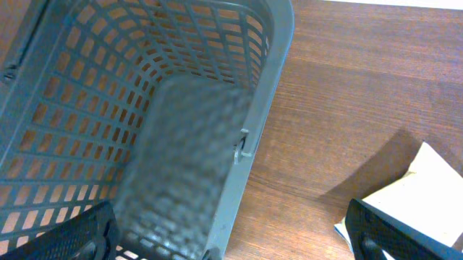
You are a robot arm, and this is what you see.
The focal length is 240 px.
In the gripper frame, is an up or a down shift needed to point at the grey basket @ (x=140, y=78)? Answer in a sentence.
Shift down.
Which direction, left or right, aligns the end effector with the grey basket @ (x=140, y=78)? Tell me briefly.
Hmm, left.
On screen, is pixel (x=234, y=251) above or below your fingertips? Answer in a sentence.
In the 2D image, pixel (x=234, y=251) is below the fingertips.
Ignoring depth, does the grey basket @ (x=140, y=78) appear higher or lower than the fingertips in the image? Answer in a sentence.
The grey basket @ (x=140, y=78) is higher in the image.
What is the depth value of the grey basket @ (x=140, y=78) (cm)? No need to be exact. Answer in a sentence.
It's about 46 cm away.
